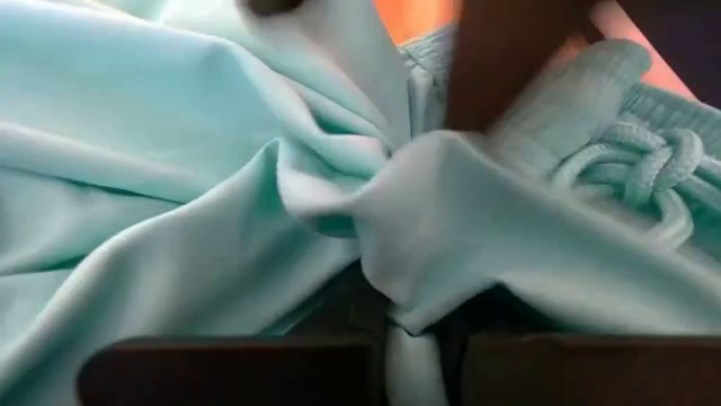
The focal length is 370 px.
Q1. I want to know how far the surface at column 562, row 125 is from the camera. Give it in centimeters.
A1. Around 10.4 centimetres.

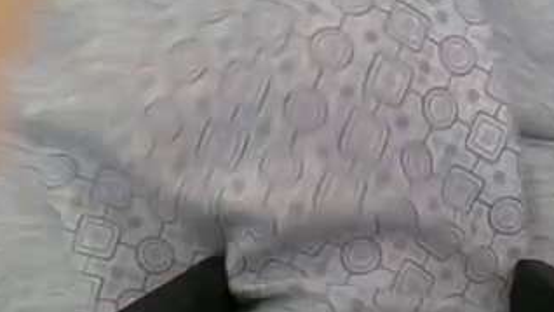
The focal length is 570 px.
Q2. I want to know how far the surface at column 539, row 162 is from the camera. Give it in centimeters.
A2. Around 11.4 centimetres.

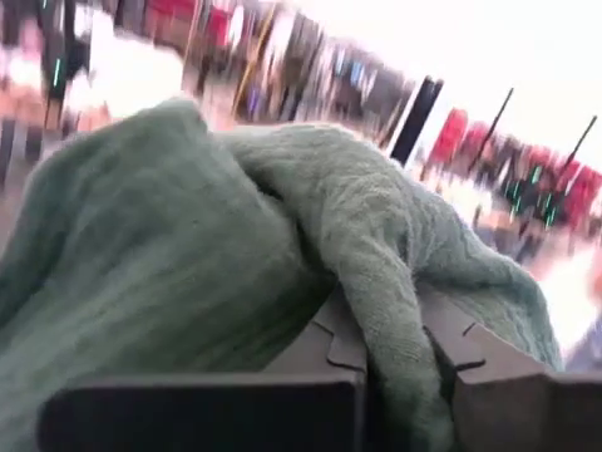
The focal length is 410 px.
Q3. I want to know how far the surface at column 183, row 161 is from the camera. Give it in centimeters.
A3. Around 8.9 centimetres.

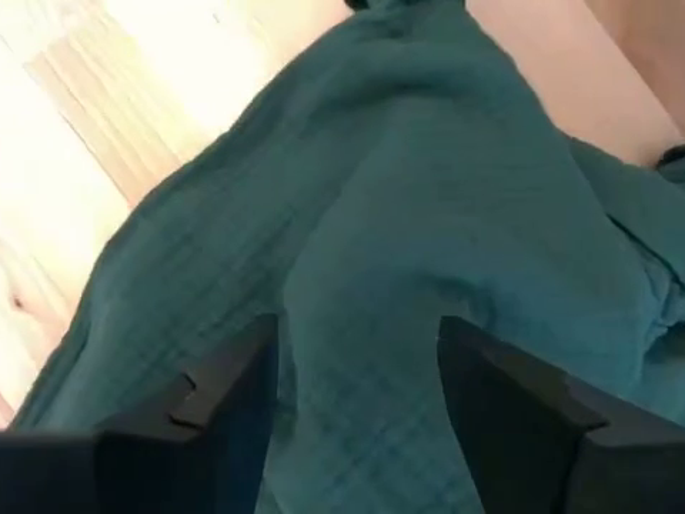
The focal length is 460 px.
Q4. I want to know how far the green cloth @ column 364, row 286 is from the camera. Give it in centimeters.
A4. Around 14.8 centimetres.

